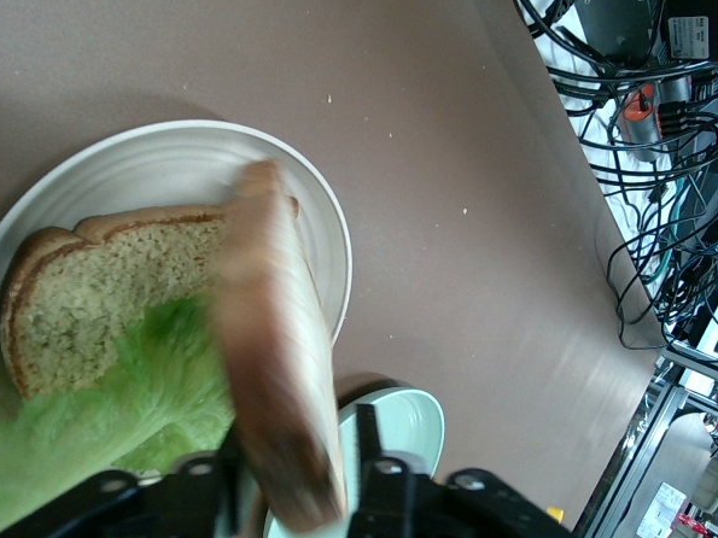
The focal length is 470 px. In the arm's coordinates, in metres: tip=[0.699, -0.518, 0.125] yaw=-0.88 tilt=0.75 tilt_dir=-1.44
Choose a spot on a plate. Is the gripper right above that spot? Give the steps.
Plate: at (170, 163)
Going straight down, the gripper lands at: (192, 311)
Offset right in the picture ≈ 0.010 m, after correcting for the viewing angle (in raw pixels, the point is left of the landing spot)
Offset up in the picture ≈ 0.069 m
Picture right, in the arm's axes = (cos(yaw), sin(yaw)) = (cos(-0.88), sin(-0.88)) = (0.637, -0.771)
Picture up, in the arm's axes = (-sin(yaw), cos(yaw)) = (0.771, 0.637)
Move = offset right × picture right + offset up × picture up = 0.010 × (0.637, -0.771) + 0.069 × (0.771, 0.637) = (0.060, 0.036) m
Goal = tip + move = (0.699, -0.518) + (0.060, 0.036) = (0.759, -0.482) m
Distance to move = √(0.060² + 0.036²) = 0.070 m
Lined up (within 0.02 m)? 0.070 ≥ 0.02, so no
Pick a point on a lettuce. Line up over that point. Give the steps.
Lettuce: at (157, 408)
Going straight down, the gripper lands at: (192, 311)
Offset right in the picture ≈ -0.030 m
Offset up in the picture ≈ -0.031 m
Picture right, in the arm's axes = (cos(yaw), sin(yaw)) = (cos(-0.88), sin(-0.88)) = (0.637, -0.771)
Picture up, in the arm's axes = (-sin(yaw), cos(yaw)) = (0.771, 0.637)
Move = offset right × picture right + offset up × picture up = -0.030 × (0.637, -0.771) + (-0.031) × (0.771, 0.637) = (-0.043, 0.003) m
Goal = tip + move = (0.699, -0.518) + (-0.043, 0.003) = (0.656, -0.515) m
Distance to move = √((-0.043)² + 0.003²) = 0.043 m
Lined up before moving (within 0.02 m)? 0.043 ≥ 0.02, so no
